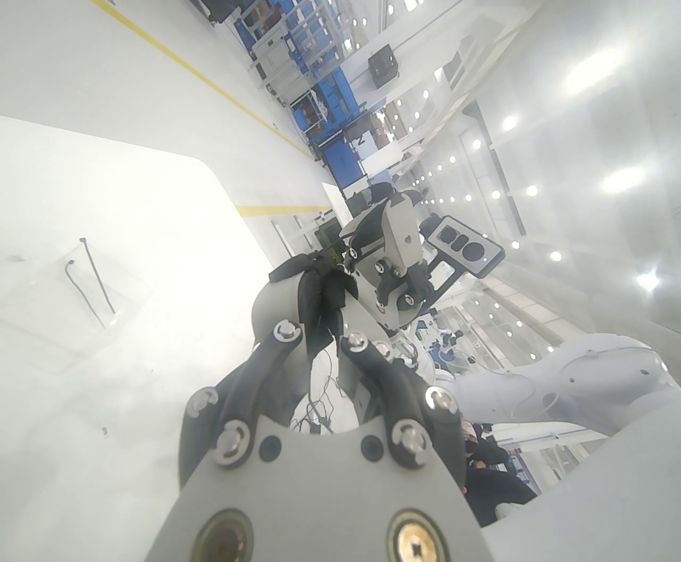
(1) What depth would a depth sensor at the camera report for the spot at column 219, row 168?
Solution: about 196 centimeters
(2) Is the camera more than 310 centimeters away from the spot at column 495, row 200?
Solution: yes
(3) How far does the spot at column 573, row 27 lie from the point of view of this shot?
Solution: about 374 centimeters
